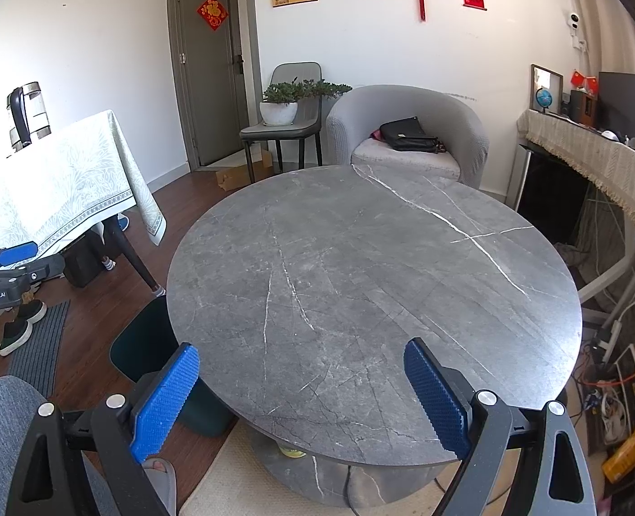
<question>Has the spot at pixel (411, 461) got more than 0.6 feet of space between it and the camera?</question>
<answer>No.</answer>
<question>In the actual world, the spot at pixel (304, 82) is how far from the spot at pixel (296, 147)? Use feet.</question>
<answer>1.7 feet.</answer>
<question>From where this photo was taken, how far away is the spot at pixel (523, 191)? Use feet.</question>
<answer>3.9 feet.</answer>
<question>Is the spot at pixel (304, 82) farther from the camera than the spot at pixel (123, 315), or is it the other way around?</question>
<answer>The spot at pixel (304, 82).</answer>
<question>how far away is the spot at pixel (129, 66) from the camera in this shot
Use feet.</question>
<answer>4.5 feet.</answer>
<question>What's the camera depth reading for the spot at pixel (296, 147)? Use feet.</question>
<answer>6.1 feet.</answer>
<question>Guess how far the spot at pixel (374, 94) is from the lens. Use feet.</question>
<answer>4.3 feet.</answer>
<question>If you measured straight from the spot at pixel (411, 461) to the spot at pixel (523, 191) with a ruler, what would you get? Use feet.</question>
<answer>5.3 feet.</answer>
